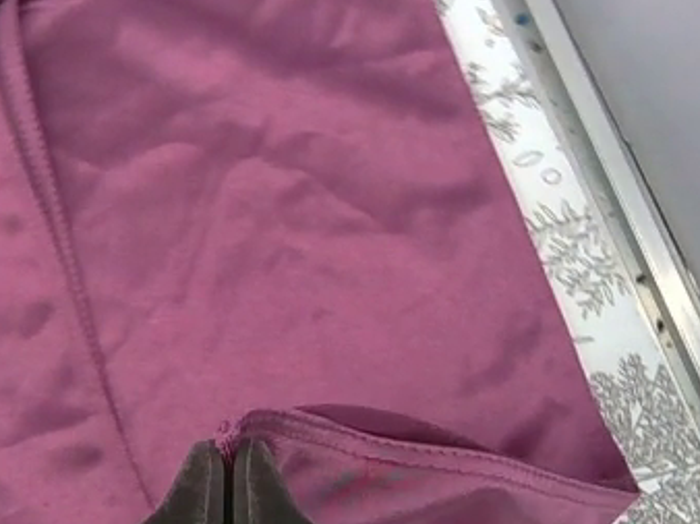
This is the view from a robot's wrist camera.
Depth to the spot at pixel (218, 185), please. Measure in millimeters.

Estimated at 314 mm.

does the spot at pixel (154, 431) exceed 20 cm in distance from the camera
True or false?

true

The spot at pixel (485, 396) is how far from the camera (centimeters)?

It's 30.3 cm away.

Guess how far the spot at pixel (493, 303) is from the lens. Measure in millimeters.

It's about 314 mm away.

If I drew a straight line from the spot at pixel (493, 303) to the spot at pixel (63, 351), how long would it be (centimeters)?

Roughly 16.1 cm in a straight line.

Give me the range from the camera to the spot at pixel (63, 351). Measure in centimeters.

The camera is 28.8 cm from the spot at pixel (63, 351).

